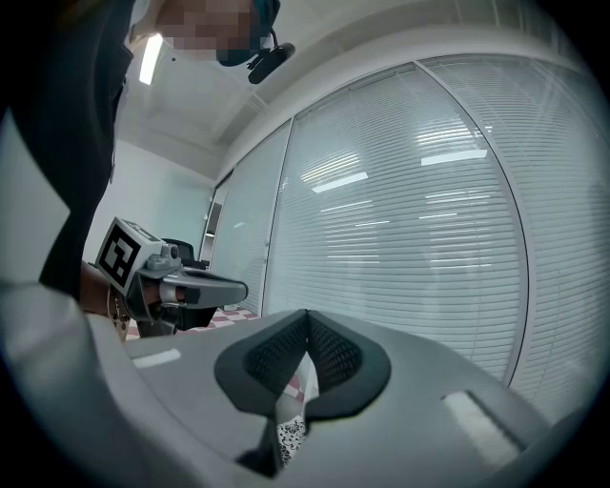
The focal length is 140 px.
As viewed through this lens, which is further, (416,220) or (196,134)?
(196,134)

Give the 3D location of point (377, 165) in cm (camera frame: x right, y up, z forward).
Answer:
(30.7, 30.7, 52.5)

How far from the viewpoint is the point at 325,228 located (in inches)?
24.57

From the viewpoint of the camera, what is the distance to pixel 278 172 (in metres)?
0.964

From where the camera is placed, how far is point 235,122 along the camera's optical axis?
7.602ft

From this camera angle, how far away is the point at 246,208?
1.180m

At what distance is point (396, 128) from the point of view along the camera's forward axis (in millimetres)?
491

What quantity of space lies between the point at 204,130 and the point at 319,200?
12.264 ft

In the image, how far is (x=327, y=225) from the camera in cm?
62.0

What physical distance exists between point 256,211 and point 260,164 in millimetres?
558

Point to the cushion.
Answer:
(289, 433)

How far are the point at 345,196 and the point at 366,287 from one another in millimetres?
380

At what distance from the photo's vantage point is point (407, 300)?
358 mm

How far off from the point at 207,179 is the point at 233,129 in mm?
1269

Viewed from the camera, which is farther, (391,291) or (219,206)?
(219,206)

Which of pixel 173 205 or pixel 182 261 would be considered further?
pixel 173 205

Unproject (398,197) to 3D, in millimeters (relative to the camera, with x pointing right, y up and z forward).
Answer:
(336, 144, 447)

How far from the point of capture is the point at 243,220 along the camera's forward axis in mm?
1157
